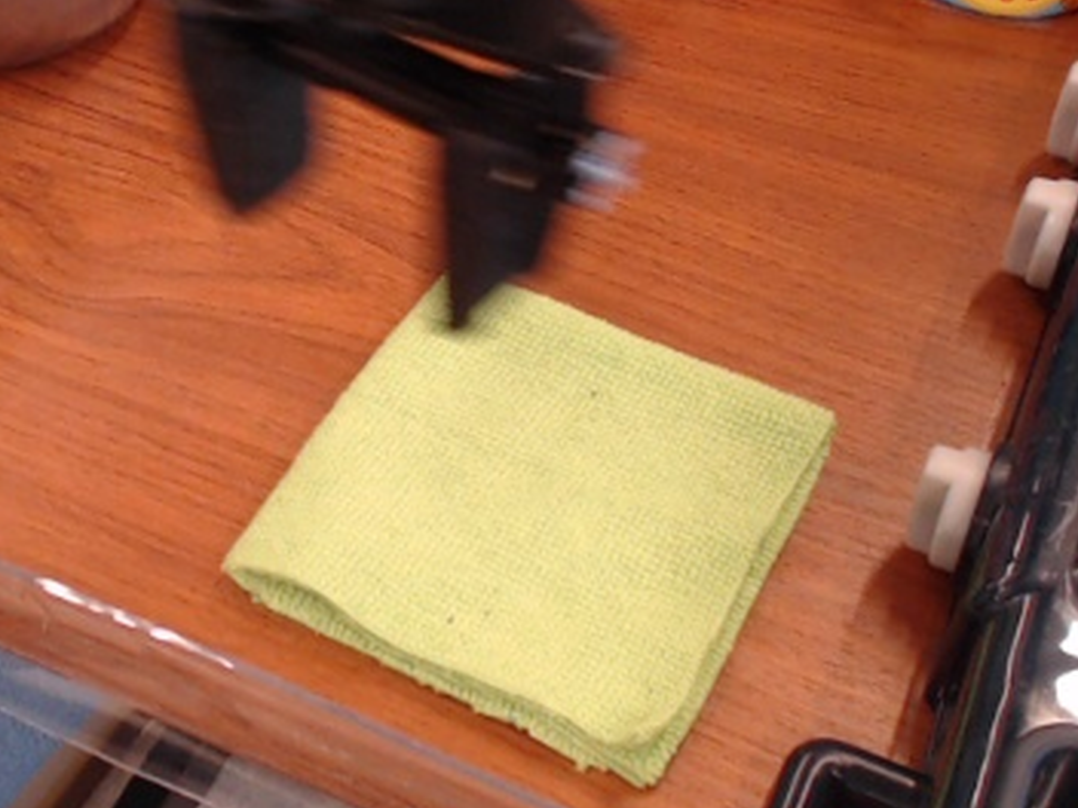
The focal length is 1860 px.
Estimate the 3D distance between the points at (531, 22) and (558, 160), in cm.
2.4
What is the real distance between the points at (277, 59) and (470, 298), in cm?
6.4
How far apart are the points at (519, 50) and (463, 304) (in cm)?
5.7
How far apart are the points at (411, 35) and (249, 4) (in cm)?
3.2
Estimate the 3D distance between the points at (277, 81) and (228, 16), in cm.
2.4
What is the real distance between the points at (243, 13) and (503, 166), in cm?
6.5
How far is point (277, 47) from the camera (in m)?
0.34
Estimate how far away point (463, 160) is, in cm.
30.3
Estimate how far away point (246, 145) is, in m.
0.35
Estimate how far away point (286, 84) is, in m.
0.36
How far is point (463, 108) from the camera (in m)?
0.31
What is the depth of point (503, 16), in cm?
29.6
